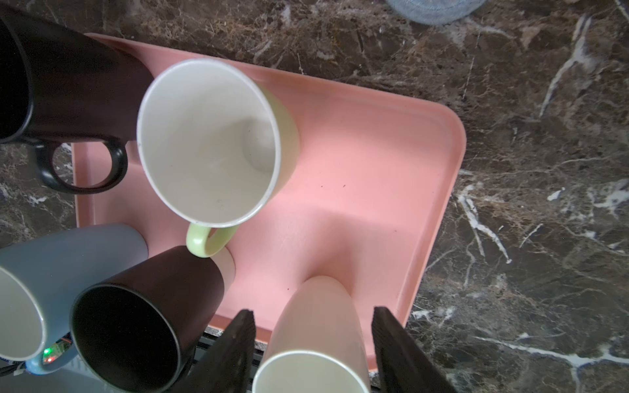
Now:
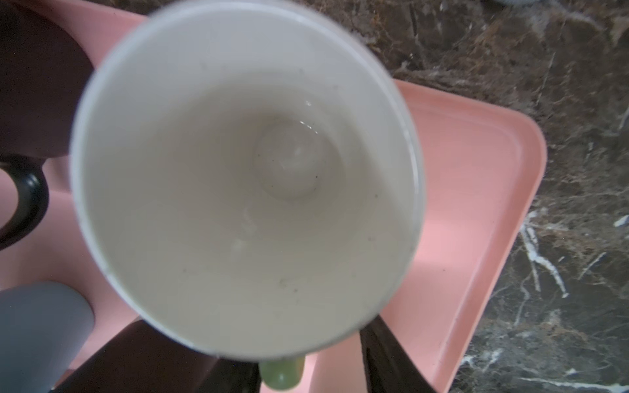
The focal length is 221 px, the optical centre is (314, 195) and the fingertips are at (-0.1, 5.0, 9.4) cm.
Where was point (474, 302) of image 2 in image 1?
[420, 260]
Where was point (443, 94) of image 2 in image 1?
[381, 92]
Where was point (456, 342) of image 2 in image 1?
[408, 294]
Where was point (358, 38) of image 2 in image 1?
[321, 56]
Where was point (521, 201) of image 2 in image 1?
[450, 175]
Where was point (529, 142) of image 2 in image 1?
[452, 127]
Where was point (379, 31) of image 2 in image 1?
[335, 50]
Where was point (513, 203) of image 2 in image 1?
[446, 177]
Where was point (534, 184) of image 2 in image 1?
[458, 161]
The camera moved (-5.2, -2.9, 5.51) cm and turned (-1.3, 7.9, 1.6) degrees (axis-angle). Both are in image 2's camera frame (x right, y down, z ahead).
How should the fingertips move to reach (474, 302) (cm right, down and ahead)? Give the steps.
Match in image 1: (420, 260)
Lens distortion: small
Corrected for the turn = (420, 260) rotated by (1.3, -7.9, -1.6) degrees = (386, 249)
Shift in x = 386 - 474 = -88 px
Pixels from centre = 386 - 314 = 72 px
Depth = (focal length * move right - pixels from centre * move ahead) / shift = (221 * (-5.2) - 72 * 5.51) / (-88) = (-1149.2 - 396.72) / (-88) = -1545.92 / (-88) = 17.6 cm
Right of the camera: about 12.8 cm
Down from the camera: about 8.0 cm
From the fingertips = (right, down, depth) - fingertips = (12.8, 8.0, 17.6) - (-0.1, 5.0, 9.4) = (12.9, 3.0, 8.2) cm
If I closed now, would that point be between the fingertips? no
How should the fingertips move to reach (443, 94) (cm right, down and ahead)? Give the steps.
Match in image 1: (381, 92)
Lens distortion: small
Corrected for the turn = (381, 92) rotated by (1.3, -7.9, -1.6) degrees = (347, 88)
Shift in x = 347 - 443 = -96 px
Pixels from centre = 347 - 314 = 33 px
Depth = (focal length * move right - pixels from centre * move ahead) / shift = (221 * (-5.2) - 33 * 5.51) / (-96) = (-1149.2 - 181.83) / (-96) = -1331.03 / (-96) = 13.9 cm
Right of the camera: about 8.1 cm
Down from the camera: about -6.0 cm
From the fingertips = (right, down, depth) - fingertips = (8.1, -6.0, 13.9) - (-0.1, 5.0, 9.4) = (8.2, -11.0, 4.5) cm
If I closed now, would that point be between the fingertips? no
